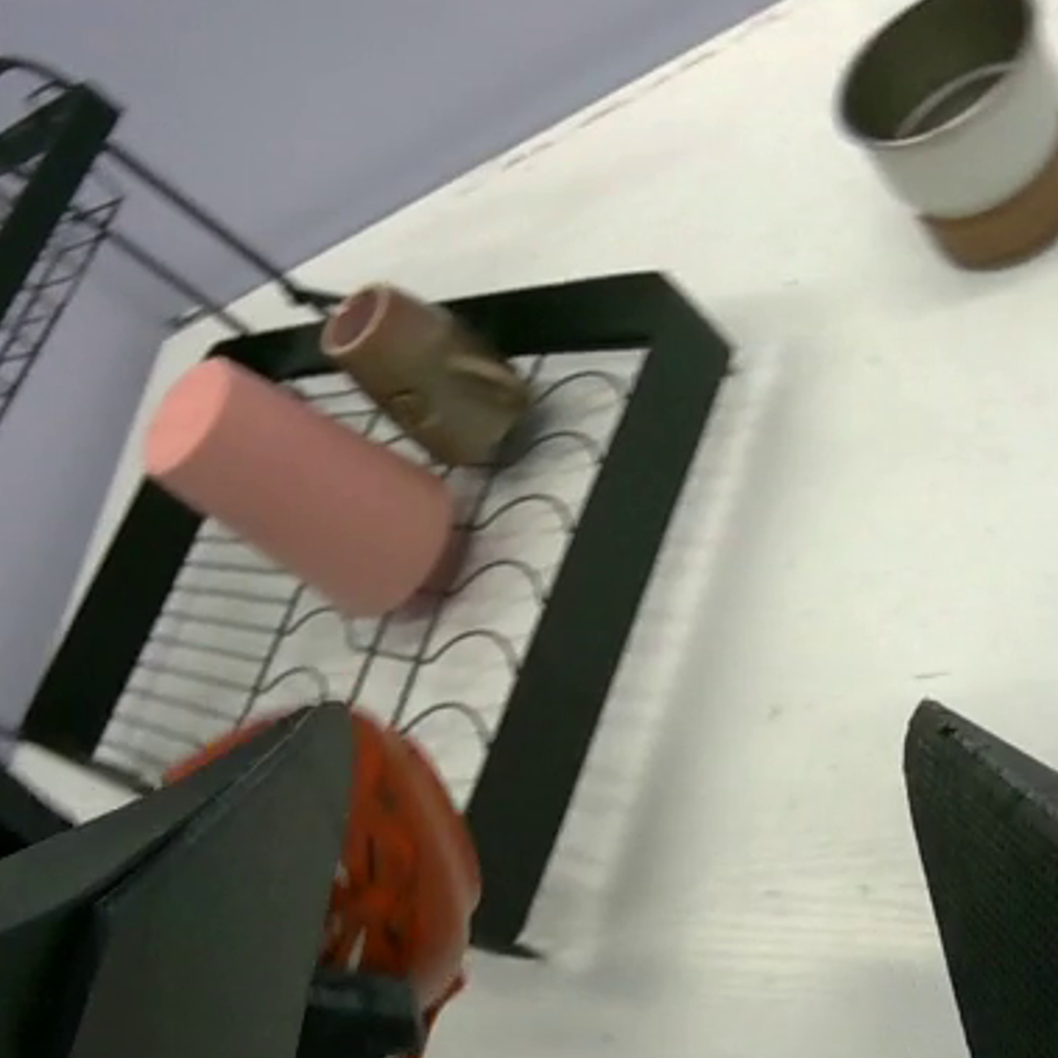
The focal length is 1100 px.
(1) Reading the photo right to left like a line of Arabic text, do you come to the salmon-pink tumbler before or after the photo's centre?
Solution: after
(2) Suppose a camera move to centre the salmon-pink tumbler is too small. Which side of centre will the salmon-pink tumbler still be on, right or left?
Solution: left
